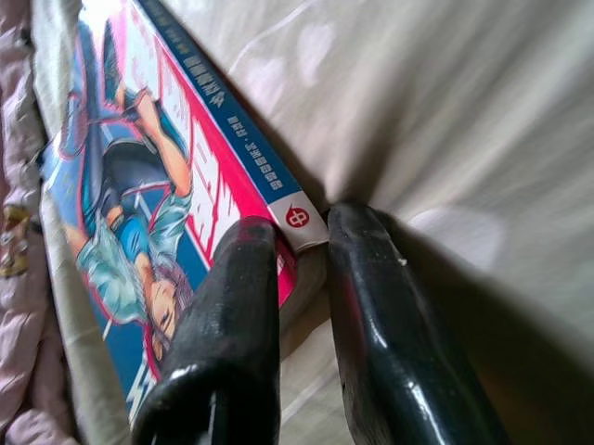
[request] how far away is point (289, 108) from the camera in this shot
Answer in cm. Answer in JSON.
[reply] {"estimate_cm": 10.7}
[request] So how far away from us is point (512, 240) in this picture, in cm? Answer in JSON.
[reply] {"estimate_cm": 7.0}
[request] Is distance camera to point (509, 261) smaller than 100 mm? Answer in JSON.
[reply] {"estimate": true}
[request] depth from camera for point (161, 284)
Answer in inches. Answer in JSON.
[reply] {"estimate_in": 6.5}
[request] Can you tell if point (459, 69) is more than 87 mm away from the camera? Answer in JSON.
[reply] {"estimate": false}
